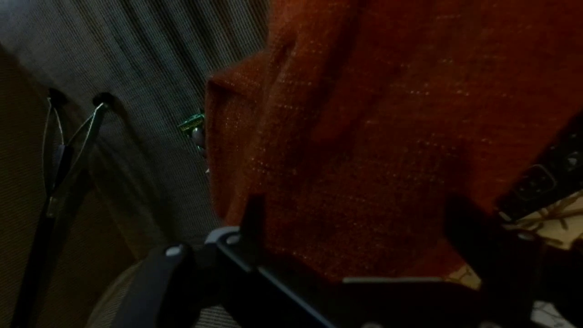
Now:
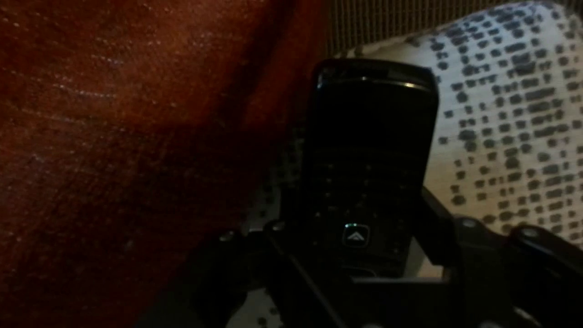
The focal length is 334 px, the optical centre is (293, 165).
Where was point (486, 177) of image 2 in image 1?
out of view
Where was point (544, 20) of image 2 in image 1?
out of view
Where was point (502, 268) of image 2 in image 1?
on the gripper
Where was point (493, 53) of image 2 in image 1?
out of view
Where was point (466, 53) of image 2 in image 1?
out of view
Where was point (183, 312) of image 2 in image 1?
on the gripper
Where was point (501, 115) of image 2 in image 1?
out of view
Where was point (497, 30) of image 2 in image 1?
out of view
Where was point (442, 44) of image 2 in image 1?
out of view
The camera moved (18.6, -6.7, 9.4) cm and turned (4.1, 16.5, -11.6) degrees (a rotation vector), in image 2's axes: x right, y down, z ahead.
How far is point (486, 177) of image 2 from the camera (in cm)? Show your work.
Same point in image 1: out of view, so can't triangulate
Depth by eye ≈ 17.6 cm
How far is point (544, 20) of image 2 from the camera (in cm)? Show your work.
Same point in image 1: out of view, so can't triangulate
Depth by eye ≈ 17.7 cm
